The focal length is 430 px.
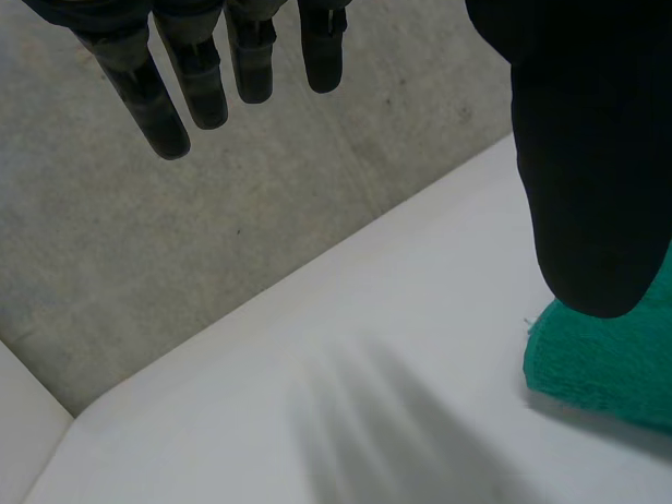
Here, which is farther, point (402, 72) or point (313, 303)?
point (402, 72)

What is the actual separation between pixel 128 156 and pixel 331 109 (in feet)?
0.992

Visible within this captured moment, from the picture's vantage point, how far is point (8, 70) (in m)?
0.544

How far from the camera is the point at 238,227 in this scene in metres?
0.655

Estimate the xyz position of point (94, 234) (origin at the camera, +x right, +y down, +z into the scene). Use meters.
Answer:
(-0.344, -0.026, 0.606)

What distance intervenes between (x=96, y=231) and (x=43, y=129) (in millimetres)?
149

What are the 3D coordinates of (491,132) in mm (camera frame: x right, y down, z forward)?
(266, -205, 730)

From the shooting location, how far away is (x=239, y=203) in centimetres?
64.9

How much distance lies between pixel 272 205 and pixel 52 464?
43.6cm

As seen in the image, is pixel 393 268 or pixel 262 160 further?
pixel 262 160

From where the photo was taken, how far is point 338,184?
0.682 meters

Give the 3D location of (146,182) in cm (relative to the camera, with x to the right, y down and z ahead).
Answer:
(-27.1, -9.9, 61.0)

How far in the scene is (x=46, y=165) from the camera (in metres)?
0.575

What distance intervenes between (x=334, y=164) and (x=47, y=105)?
1.309ft

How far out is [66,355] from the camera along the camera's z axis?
627mm

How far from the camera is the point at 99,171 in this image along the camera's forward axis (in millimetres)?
593

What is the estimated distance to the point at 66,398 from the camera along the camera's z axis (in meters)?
0.633

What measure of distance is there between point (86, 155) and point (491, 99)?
2.078 ft

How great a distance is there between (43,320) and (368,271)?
1.544 feet

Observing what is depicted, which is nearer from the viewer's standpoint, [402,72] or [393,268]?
[393,268]

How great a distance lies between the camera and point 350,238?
27.21 inches
